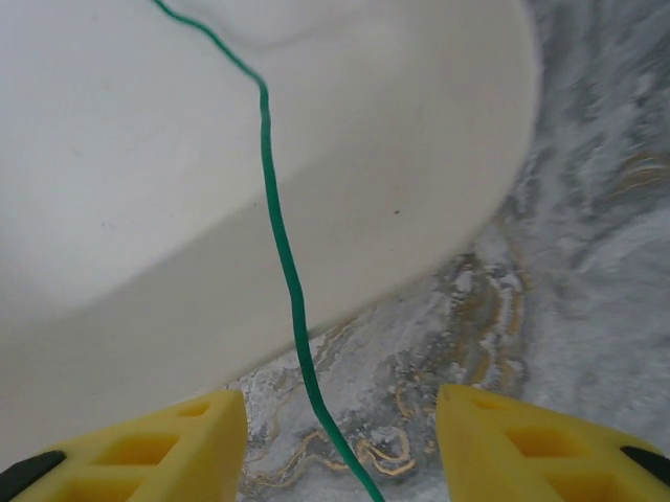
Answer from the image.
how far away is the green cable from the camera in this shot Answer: About 0.178 m.
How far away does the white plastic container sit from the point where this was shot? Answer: The depth is 0.193 m.
